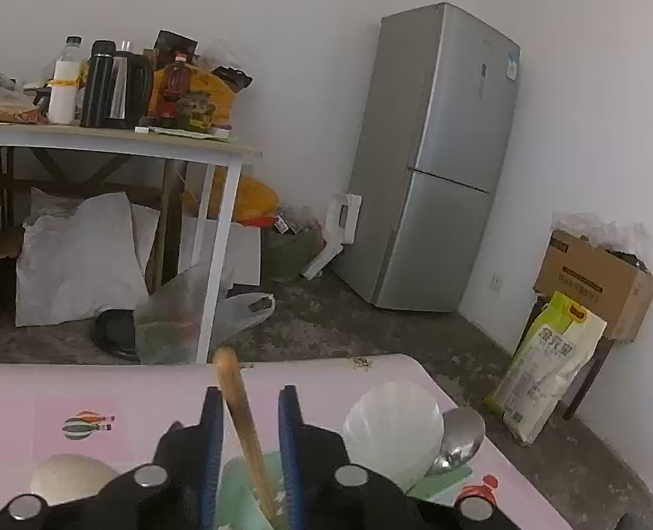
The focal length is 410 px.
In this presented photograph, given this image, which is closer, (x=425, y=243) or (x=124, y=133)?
(x=124, y=133)

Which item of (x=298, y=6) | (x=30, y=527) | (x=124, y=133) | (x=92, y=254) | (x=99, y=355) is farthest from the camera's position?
(x=298, y=6)

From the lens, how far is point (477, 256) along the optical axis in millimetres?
2331

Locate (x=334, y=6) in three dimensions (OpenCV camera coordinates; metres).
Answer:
(0.114, -1.492, 2.038)

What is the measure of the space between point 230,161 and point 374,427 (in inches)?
32.59

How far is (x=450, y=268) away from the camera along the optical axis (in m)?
2.211

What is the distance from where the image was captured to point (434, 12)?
172.7cm

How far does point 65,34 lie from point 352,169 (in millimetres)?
1795

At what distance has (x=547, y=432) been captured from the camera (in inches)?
55.50

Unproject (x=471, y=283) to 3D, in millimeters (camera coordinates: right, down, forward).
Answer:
(877, 99, 2359)

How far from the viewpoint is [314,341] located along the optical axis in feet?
5.393

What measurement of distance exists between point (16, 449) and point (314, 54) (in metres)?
2.294

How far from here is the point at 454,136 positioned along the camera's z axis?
75.37 inches

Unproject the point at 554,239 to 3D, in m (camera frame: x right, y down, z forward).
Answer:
(0.985, -0.126, 1.560)

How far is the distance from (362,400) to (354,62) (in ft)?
7.710

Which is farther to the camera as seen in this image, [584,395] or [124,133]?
[584,395]

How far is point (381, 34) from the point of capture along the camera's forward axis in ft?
7.028

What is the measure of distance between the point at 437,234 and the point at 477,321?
606mm

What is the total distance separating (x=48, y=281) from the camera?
1.154 metres

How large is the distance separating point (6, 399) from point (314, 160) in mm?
2164

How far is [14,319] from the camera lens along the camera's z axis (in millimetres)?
1136

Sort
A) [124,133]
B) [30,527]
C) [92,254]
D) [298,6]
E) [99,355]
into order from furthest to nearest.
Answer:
[298,6] → [92,254] → [99,355] → [124,133] → [30,527]
